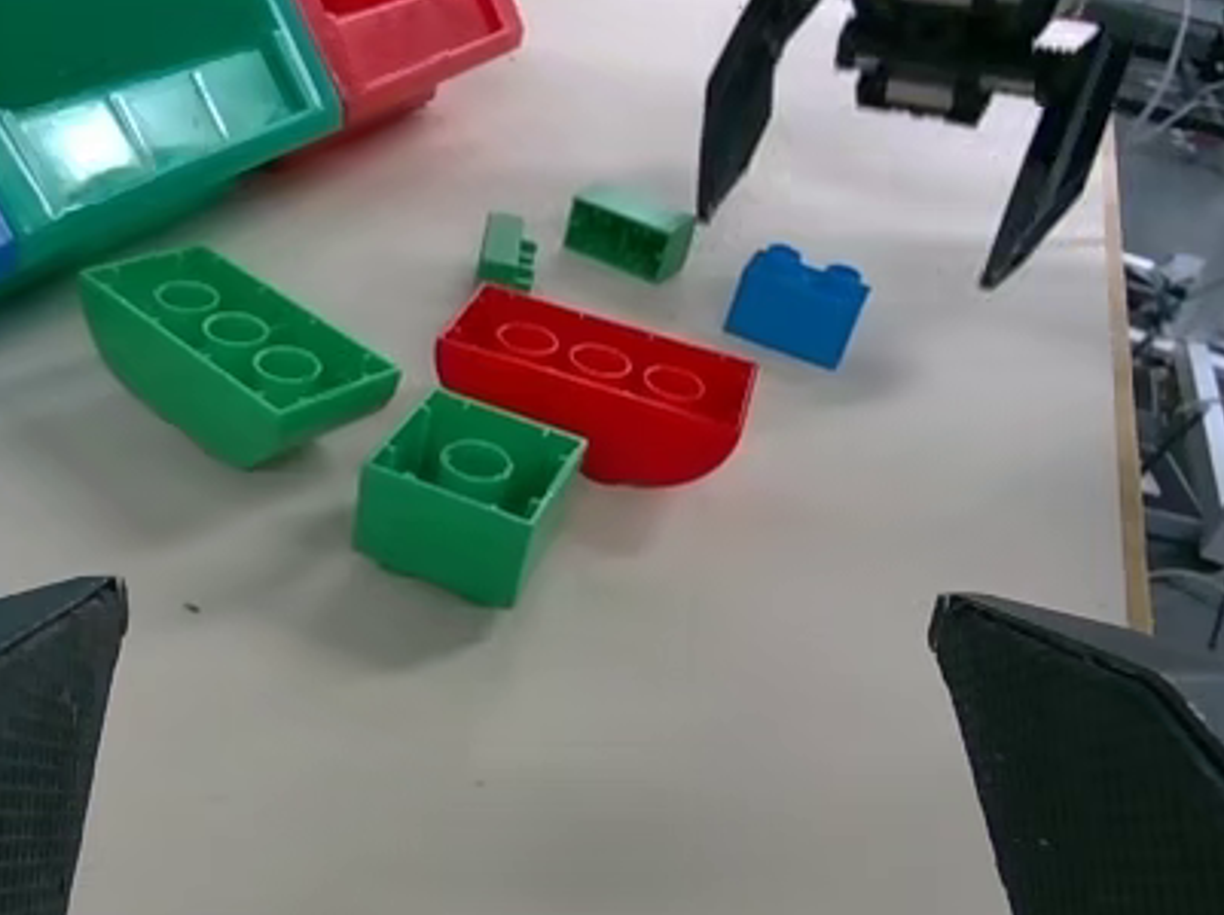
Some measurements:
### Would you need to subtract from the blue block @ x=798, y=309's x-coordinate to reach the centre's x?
yes

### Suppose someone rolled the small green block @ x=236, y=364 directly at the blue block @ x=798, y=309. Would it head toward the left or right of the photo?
right

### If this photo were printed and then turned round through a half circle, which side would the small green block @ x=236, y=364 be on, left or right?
right

